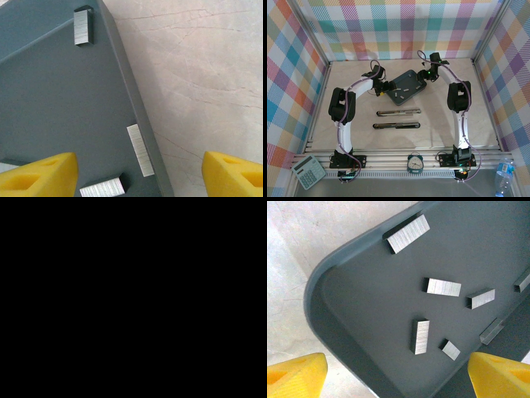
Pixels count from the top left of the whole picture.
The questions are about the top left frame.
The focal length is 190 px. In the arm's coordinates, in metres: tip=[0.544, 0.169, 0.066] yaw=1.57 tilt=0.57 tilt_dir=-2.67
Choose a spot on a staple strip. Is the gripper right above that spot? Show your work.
Staple strip: at (140, 150)
Spot straight below the gripper: (148, 151)
Error right in the picture ≈ -0.011 m
Error up in the picture ≈ -0.006 m
Picture right, in the arm's axes = (cos(yaw), sin(yaw)) = (cos(1.57), sin(1.57)) = (0.001, 1.000)
Picture up, in the arm's axes = (-sin(yaw), cos(yaw)) = (-1.000, 0.001)
Move = error right · picture right + error up · picture up = -0.011 · (0.001, 1.000) + (-0.006) · (-1.000, 0.001) = (0.006, -0.011) m
Target = tip + move = (0.544, 0.169) + (0.006, -0.011) = (0.550, 0.158) m
Length of the move = √(0.006² + (-0.011)²) = 0.013 m
Lined up (within 0.02 m)? 0.013 < 0.02, so yes
